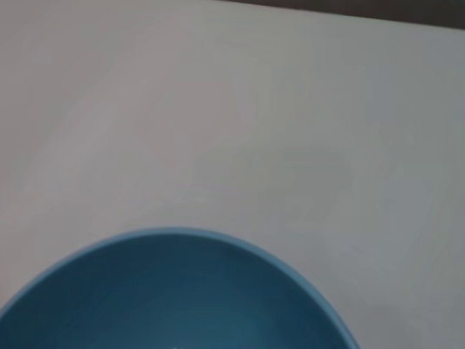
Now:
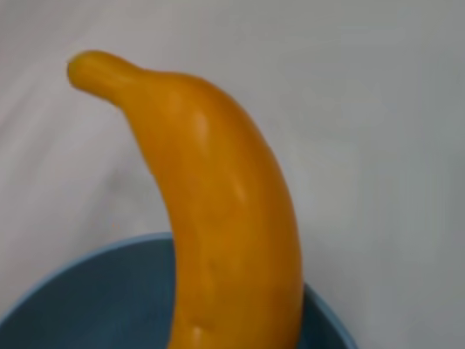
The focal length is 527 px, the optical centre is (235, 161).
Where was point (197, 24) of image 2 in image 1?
[110, 140]
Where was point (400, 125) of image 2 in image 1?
[273, 252]
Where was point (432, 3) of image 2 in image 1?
[309, 147]
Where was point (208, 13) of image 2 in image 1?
[121, 131]
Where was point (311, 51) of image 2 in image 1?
[206, 177]
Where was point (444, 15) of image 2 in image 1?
[318, 159]
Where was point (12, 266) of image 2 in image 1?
out of view
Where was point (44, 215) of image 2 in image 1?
out of view
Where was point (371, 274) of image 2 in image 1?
out of view
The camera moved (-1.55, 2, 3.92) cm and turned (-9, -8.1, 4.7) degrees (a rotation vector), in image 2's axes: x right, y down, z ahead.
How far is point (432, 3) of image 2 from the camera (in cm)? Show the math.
Match in image 1: (309, 147)
Lens distortion: small
Corrected for the turn = (309, 147) rotated by (9, 8.1, -4.7) degrees = (384, 52)
Shift in y = 52 − 3 = 49 px
Pixels from centre = 52 − 161 = -109 px
Depth = (focal length × move down − pixels from centre × move ahead) / shift = (527 × 2 − (-109) × 3.92) / 49 = (1054 − (-427.28)) / 49 = 1481.28 / 49 = 30.2 cm
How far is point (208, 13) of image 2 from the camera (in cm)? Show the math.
Match in image 1: (121, 131)
Lens distortion: small
Corrected for the turn = (121, 131) rotated by (9, 8.1, -4.7) degrees = (190, 54)
Shift in y = 54 − 13 = 41 px
Pixels from centre = 54 − 161 = -107 px
Depth = (focal length × move down − pixels from centre × move ahead) / shift = (527 × 2 − (-107) × 3.92) / 41 = (1054 − (-419.44)) / 41 = 1473.44 / 41 = 35.9 cm
